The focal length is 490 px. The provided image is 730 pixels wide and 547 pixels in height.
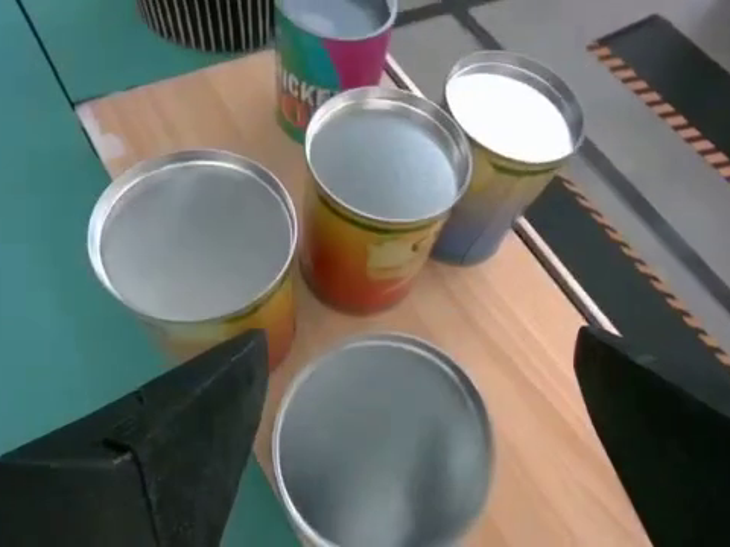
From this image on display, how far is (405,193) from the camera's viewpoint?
0.187 m

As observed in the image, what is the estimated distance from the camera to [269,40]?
402 mm

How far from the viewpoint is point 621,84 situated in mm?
1541

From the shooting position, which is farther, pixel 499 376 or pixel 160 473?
pixel 499 376

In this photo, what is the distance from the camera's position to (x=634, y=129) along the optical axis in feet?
4.780

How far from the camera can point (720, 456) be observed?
0.065 metres

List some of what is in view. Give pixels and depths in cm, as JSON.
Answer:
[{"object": "newest can", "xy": [382, 441], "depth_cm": 14.6}]

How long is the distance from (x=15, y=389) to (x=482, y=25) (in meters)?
1.662

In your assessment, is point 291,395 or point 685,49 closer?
point 291,395

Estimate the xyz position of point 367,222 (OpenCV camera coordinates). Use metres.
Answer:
(0.001, -0.019, 0.183)

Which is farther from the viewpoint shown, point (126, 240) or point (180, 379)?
point (126, 240)

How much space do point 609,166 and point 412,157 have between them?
138.8 cm

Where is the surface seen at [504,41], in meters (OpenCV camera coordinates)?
(0.443, -0.737, 1.546)

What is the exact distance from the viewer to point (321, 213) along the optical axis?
196mm

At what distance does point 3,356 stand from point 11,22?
0.260 meters

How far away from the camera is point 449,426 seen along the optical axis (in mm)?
155

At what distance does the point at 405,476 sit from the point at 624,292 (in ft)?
4.058

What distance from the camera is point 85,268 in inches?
11.80
